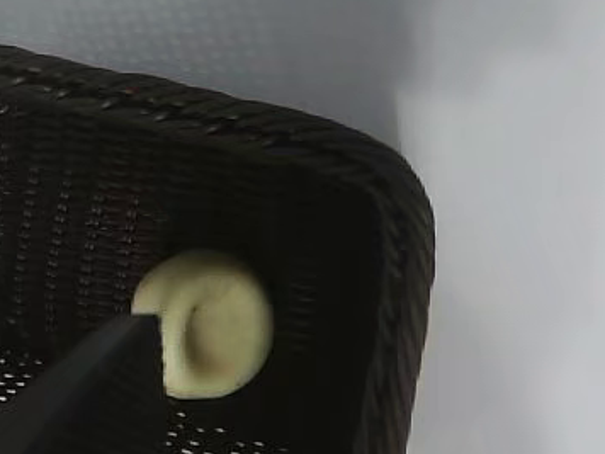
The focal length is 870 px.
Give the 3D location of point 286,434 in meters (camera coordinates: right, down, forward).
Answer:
(-0.006, 0.089, 0.389)

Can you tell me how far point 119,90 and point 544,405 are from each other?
20.5 cm

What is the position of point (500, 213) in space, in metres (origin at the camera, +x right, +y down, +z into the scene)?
(0.081, -0.005, 0.352)

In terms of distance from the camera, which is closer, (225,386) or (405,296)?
(405,296)

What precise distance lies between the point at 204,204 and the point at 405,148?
95 millimetres

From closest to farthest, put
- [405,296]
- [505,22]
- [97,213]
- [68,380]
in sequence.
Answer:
[68,380] < [405,296] < [505,22] < [97,213]

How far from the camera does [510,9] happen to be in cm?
34.4

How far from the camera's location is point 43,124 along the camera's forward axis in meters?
0.426

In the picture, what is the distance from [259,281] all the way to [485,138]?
0.114 m

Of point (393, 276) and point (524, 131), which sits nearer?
point (393, 276)

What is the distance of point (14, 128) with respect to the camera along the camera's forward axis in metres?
0.433

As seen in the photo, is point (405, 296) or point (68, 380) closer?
point (68, 380)

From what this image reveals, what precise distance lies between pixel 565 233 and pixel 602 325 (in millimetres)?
38

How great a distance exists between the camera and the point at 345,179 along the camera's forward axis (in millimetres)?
262

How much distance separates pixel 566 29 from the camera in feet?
1.103

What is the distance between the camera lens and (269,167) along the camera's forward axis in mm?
384

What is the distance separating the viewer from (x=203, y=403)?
15.94 inches

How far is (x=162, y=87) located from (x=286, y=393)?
16.1cm

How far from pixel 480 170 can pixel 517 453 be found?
0.115 m

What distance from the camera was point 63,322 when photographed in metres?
0.430

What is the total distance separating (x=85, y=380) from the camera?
0.101 meters

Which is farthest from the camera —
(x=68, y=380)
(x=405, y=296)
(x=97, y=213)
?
(x=97, y=213)

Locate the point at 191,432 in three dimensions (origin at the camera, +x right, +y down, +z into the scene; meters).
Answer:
(-0.048, 0.090, 0.402)
